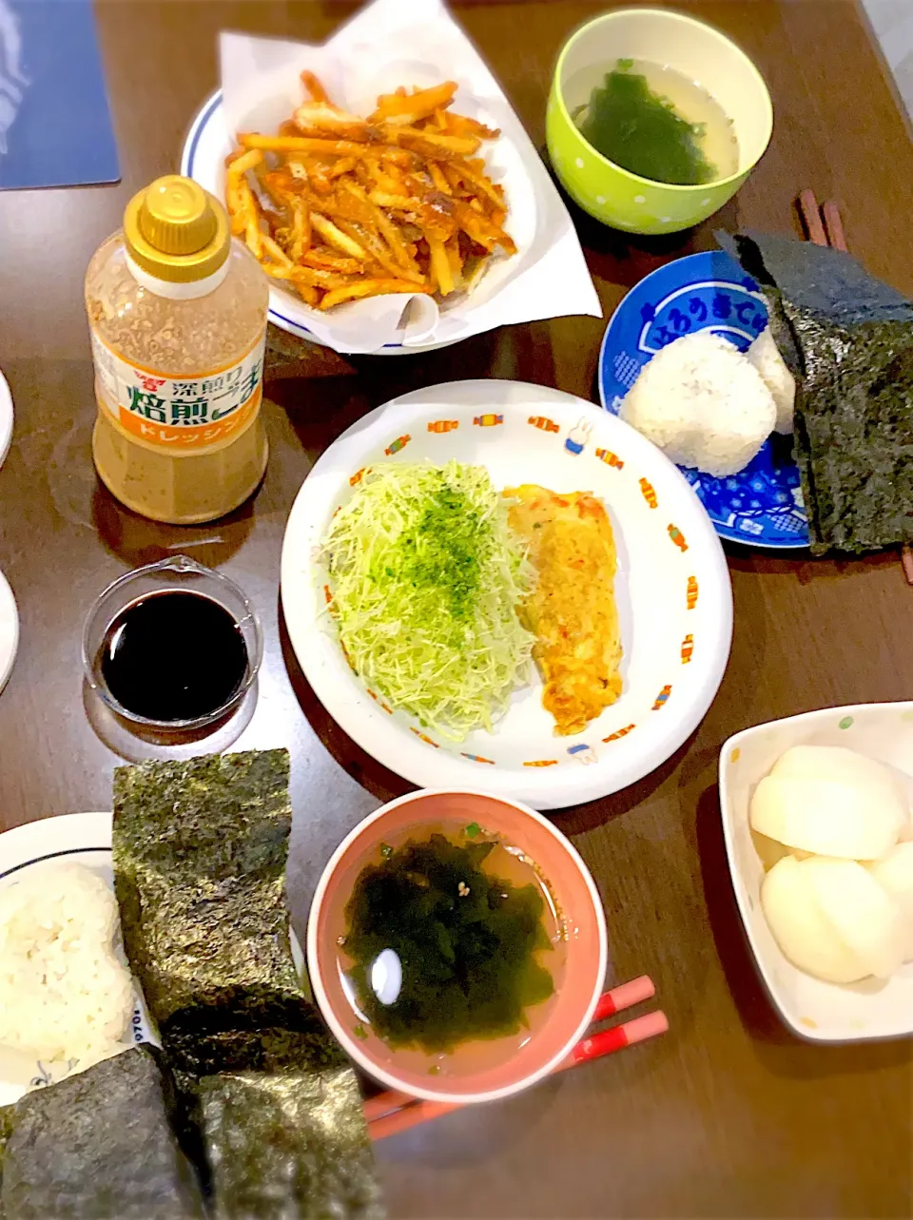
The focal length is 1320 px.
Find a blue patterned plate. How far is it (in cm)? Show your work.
Position in the image: (739, 323)
Opposite edges: (658, 270), (775, 546)
Apparent span = sqrt((775 - 658)^2 + (546 - 270)^2) = 300 px
Actual span ≈ 15.8 cm
Depth = focal length * actual span / apparent span = 1320 * 15.8 / 300 = 69.5 cm
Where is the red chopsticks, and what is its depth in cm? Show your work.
Position in the image: (587, 1048)
Opposite edges: (367, 1129), (658, 1012)
Apparent span = sqrt((658 - 367)^2 + (1129 - 1012)^2) = 314 px
Actual span ≈ 13.7 cm
Depth = focal length * actual span / apparent span = 1320 * 13.7 / 314 = 57.6 cm
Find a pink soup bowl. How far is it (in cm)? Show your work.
Position in the image: (474, 1055)
Opposite edges: (435, 789), (489, 1099)
Apparent span = sqrt((489 - 435)^2 + (1099 - 789)^2) = 315 px
Actual span ≈ 13.3 cm
Depth = focal length * actual span / apparent span = 1320 * 13.3 / 315 = 55.7 cm
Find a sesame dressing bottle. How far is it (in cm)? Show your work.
Position in the image: (179, 358)
Opposite edges: (171, 175), (184, 524)
Apparent span = sqrt((184 - 171)^2 + (524 - 175)^2) = 349 px
Actual span ≈ 14.4 cm
Depth = focal length * actual span / apparent span = 1320 * 14.4 / 349 = 54.5 cm
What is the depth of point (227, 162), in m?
0.65
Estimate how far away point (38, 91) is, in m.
0.69
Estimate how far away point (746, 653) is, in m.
0.66
